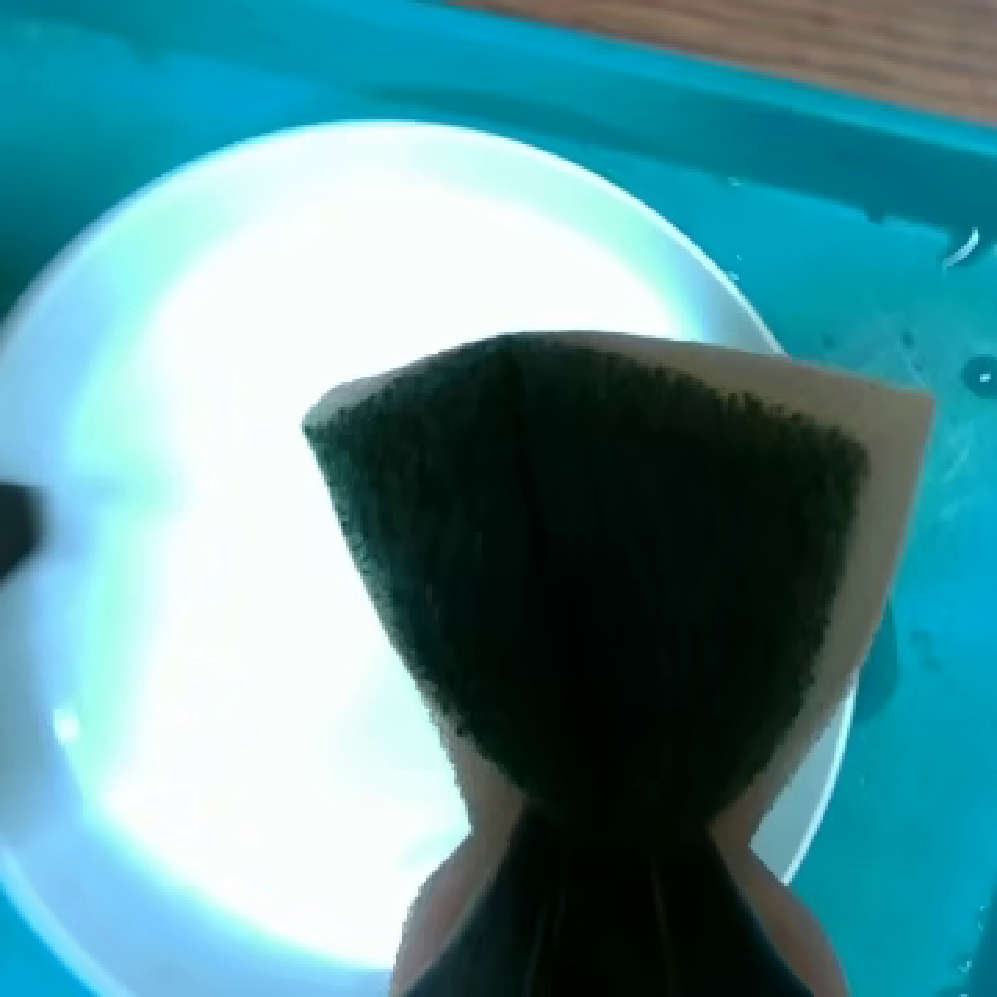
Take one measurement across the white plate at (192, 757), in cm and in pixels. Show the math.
Physical size: about 19.0 cm
Opposite edges: (32, 923), (507, 142)
Size in pixels = sqrt((507 - 32)^2 + (923 - 142)^2) = 914 px
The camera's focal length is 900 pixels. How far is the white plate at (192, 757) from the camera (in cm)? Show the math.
Depth = focal length * physical size / size in pixels = 900 * 19.0 / 914 = 18.7 cm
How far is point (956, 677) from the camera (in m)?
0.172
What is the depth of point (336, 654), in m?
0.189
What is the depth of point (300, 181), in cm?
18.5
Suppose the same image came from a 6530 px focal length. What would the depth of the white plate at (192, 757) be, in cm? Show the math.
Depth = focal length * physical size / size in pixels = 6530 * 19.0 / 914 = 135.7 cm
